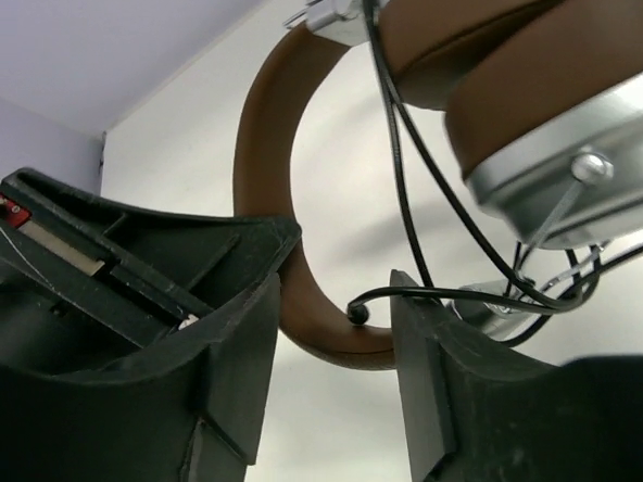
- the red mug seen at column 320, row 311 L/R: not in view
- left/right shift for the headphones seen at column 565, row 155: right: 52 millimeters
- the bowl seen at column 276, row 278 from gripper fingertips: no bowl visible
